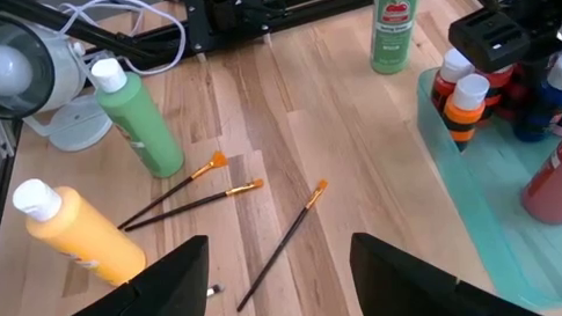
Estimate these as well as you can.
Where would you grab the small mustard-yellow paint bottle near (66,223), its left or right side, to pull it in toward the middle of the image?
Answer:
right
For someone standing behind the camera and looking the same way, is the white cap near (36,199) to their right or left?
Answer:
left
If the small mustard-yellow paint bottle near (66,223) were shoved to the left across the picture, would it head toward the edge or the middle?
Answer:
the edge
